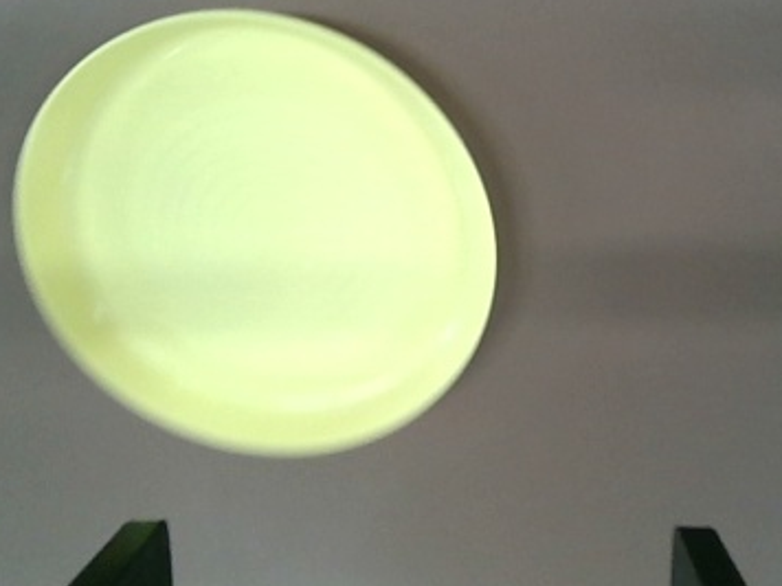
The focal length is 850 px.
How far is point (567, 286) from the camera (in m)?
0.35
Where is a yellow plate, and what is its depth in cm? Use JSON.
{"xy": [253, 224], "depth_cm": 33.8}
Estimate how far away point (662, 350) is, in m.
0.35
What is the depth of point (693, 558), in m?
0.13
